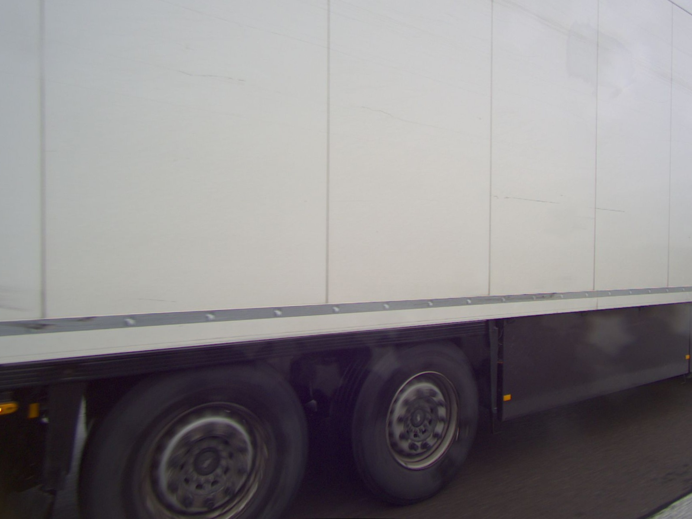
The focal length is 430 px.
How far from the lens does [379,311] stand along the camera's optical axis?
7.70 ft

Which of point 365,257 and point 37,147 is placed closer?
point 37,147

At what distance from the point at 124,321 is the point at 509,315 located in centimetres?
239

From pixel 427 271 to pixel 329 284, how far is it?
0.67 meters

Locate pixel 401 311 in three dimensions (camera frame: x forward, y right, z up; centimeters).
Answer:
(244, 32, -29)

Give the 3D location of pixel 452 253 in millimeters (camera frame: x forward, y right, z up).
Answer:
(2669, 675, 38)

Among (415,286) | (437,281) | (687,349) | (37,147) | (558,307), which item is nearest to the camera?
(37,147)

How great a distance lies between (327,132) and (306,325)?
0.95m

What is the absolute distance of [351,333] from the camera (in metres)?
2.29

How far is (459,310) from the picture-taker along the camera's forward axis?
8.81ft

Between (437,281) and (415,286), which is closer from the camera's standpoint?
(415,286)

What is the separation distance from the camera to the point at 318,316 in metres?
2.10

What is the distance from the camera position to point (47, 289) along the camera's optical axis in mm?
1632

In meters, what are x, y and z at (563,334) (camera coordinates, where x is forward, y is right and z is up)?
(3.23, 1.68, -0.55)

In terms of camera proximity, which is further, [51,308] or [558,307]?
[558,307]

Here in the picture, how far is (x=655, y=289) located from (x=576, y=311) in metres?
1.29

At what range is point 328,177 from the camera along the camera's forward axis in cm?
224

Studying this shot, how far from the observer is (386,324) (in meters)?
2.45

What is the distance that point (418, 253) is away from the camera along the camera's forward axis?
2491 millimetres

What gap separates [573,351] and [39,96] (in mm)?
3350

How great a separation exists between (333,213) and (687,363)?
404 centimetres

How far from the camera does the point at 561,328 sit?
11.1ft

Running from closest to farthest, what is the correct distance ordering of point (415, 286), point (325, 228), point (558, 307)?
1. point (325, 228)
2. point (415, 286)
3. point (558, 307)
